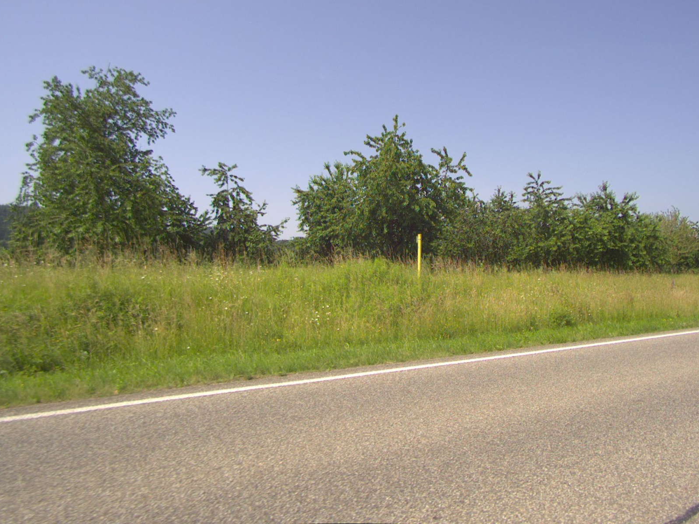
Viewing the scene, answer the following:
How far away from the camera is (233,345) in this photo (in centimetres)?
787

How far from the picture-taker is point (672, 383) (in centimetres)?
561

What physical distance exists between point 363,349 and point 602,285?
13.1 meters

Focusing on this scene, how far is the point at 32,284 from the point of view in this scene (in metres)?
8.08

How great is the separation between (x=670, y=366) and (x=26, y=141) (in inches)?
962

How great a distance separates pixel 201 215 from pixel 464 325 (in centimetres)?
2579

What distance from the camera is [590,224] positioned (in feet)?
91.1

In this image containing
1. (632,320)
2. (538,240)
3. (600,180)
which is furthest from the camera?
(600,180)

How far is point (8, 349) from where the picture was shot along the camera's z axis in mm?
6265

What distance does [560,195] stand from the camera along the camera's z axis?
3004cm

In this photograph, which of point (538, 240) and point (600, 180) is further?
point (600, 180)

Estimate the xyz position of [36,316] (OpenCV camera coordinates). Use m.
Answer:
(-4.89, 0.82, 6.75)

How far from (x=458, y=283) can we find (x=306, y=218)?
1827 cm

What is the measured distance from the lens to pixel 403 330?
31.3ft

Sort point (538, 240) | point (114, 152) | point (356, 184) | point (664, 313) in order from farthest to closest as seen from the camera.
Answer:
1. point (538, 240)
2. point (356, 184)
3. point (114, 152)
4. point (664, 313)

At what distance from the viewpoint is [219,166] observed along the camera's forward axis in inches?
1029

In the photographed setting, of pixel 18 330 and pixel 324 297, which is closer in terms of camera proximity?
pixel 18 330

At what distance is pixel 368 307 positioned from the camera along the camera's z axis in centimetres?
1014

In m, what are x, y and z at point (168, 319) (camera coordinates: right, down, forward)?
(-3.35, 1.02, 7.98)

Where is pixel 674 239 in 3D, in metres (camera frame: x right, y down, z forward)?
(37.38, -2.48, 49.21)

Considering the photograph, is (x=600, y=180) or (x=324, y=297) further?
(x=600, y=180)

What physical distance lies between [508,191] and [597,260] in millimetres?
10881

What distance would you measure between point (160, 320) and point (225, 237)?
18.6 meters
